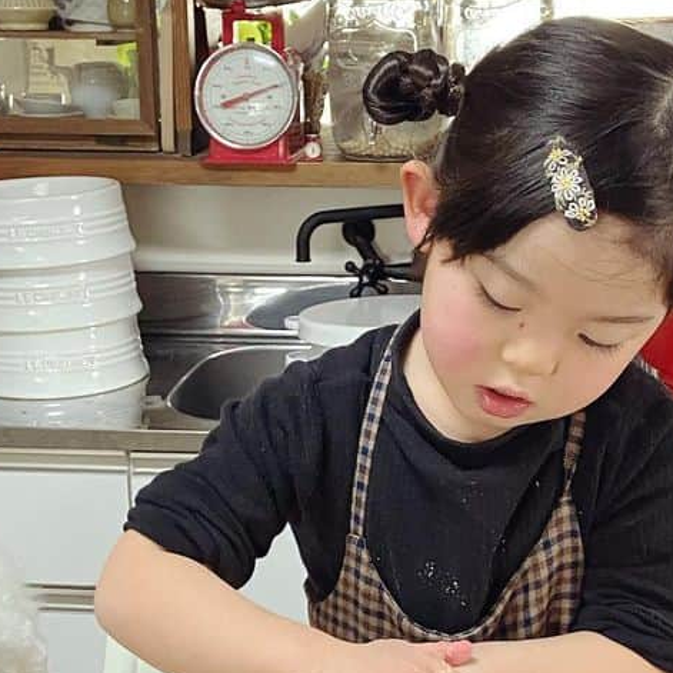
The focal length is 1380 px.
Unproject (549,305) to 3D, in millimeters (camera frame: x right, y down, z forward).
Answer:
(117, -17, 758)

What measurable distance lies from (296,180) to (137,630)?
142 cm

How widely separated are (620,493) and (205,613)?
0.31 meters

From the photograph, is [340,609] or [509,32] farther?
[509,32]

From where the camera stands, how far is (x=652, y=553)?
3.02 feet

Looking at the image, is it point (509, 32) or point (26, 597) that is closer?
point (26, 597)

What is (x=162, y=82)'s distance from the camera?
2.26m

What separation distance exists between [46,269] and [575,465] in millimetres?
1276

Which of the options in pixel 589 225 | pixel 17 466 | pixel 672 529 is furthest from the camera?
pixel 17 466

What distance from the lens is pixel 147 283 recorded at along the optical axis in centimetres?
245

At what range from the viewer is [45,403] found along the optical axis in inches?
81.0

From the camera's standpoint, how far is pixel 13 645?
979 millimetres

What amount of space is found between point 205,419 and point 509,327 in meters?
1.27

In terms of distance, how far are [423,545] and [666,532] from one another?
0.17 metres

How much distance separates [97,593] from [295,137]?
1.45 metres

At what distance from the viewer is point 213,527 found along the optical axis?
92cm

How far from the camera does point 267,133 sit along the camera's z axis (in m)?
2.19

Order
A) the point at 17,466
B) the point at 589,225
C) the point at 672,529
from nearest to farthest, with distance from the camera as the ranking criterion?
the point at 589,225 < the point at 672,529 < the point at 17,466

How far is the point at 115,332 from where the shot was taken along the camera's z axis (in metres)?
2.13

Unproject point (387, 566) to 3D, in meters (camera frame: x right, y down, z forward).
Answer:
(0.04, 0.17, 0.99)

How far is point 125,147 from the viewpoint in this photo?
2.26 metres

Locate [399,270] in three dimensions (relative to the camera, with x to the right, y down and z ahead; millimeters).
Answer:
(105, -108, 2300)
